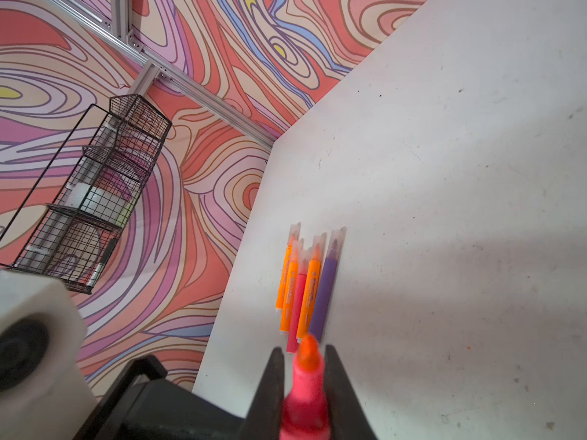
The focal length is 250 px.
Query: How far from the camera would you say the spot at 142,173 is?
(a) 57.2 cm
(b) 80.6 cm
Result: a
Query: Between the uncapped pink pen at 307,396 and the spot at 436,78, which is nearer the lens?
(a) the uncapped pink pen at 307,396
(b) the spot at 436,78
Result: a
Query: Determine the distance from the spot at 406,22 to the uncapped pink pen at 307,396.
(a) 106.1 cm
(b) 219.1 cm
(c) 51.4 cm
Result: c
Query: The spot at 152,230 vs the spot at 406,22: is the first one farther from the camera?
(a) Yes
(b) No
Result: a
